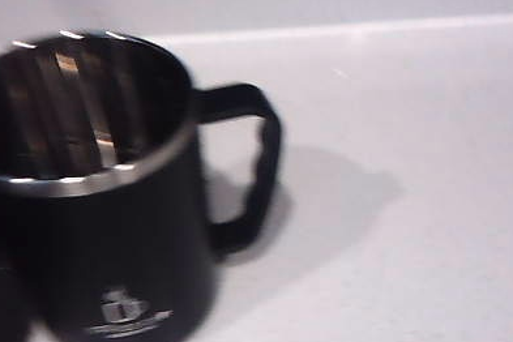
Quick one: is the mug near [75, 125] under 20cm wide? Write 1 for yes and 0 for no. 1
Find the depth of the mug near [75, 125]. I'd say 25cm.
